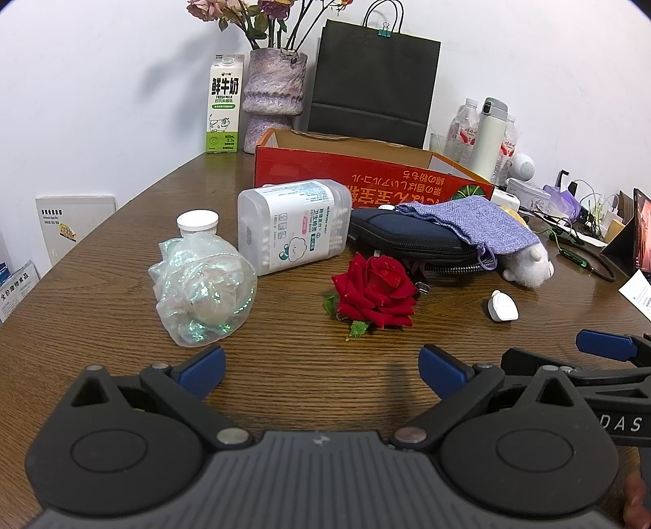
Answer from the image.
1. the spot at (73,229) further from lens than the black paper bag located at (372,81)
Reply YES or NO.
YES
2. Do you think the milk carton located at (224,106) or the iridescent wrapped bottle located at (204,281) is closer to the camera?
the iridescent wrapped bottle
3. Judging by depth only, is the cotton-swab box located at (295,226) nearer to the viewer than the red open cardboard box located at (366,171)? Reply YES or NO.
YES
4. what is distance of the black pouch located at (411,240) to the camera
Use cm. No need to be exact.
~20 centimeters
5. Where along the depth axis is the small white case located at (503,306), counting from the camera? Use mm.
~217 millimeters
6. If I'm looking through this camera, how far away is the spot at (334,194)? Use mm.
~229 millimeters
